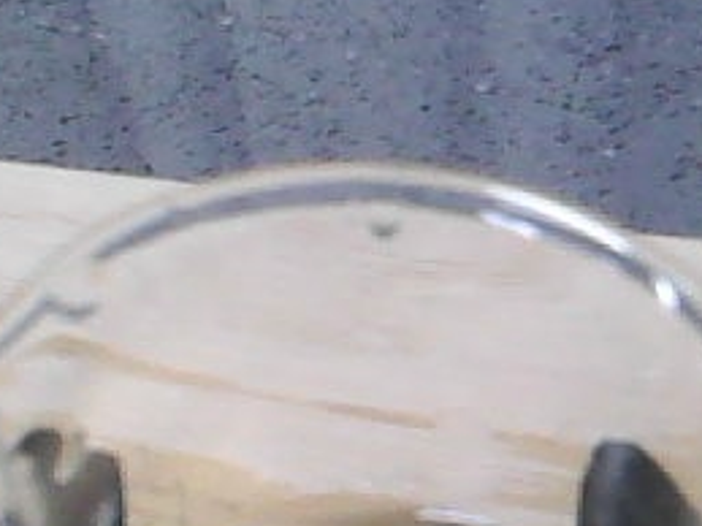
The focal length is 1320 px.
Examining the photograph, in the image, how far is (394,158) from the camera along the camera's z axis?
26.3cm

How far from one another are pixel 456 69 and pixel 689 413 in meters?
0.149

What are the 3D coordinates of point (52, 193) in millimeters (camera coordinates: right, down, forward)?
(-50, -12, 224)

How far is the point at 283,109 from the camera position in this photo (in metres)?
0.286

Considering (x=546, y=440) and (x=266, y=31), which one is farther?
(x=266, y=31)

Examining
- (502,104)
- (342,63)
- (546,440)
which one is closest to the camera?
(546,440)

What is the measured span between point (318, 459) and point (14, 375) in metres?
0.037

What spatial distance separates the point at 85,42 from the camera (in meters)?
0.328

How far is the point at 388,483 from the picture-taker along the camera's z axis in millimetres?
149

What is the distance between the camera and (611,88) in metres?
0.278

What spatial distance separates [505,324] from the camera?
0.161m

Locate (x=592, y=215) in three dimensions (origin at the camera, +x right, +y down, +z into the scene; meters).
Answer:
(0.042, -0.008, 0.230)

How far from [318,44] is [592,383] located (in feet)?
0.559

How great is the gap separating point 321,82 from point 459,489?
161mm

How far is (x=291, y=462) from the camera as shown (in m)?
0.148

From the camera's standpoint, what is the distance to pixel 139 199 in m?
0.218

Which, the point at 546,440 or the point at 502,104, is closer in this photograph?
the point at 546,440

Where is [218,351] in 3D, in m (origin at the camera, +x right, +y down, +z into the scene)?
(-0.015, 0.010, 0.149)

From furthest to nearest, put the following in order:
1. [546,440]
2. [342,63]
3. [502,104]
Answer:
[342,63], [502,104], [546,440]

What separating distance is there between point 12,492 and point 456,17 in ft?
0.760

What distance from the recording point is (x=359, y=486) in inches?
5.83

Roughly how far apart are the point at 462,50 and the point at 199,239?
16.2 centimetres

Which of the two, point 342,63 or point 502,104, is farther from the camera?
point 342,63
